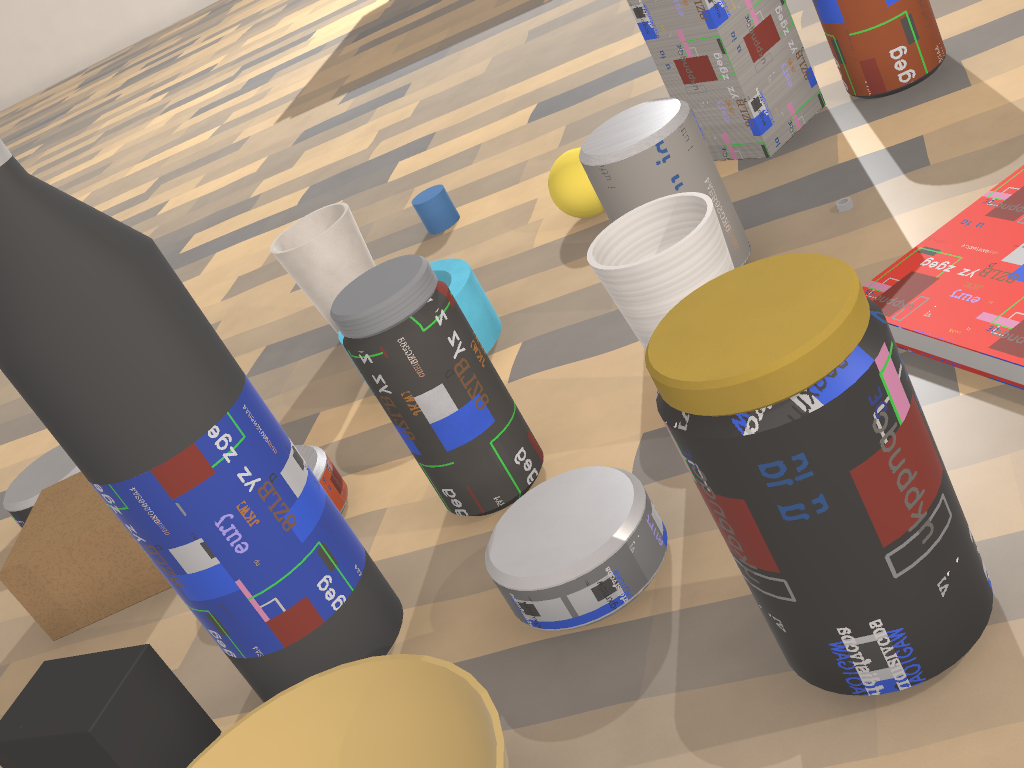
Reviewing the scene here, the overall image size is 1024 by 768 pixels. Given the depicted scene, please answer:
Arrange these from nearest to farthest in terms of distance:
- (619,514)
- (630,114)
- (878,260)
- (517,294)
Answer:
(619,514)
(878,260)
(630,114)
(517,294)

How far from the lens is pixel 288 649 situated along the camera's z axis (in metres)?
0.63

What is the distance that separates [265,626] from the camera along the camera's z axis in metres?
0.62

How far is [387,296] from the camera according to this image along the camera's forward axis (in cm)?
65.6

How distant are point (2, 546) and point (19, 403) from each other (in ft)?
1.08

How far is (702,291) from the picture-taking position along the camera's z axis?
47.6 cm

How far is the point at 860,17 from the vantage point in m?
0.90

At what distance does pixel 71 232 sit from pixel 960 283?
43.0cm

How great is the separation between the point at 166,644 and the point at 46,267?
303 millimetres

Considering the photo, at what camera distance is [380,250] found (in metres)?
1.17

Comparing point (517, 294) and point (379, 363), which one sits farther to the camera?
point (517, 294)

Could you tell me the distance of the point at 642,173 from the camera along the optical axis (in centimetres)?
76.8

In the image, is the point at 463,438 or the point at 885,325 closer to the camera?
the point at 885,325

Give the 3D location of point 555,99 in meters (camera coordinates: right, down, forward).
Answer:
(0.044, -0.287, 1.302)

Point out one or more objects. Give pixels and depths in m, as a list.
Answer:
- can (576, 548): 0.591 m

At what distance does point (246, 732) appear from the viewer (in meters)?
0.57

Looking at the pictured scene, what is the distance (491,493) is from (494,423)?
40mm

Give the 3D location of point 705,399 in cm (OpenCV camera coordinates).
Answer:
(6.4, 0.5, 42.6)
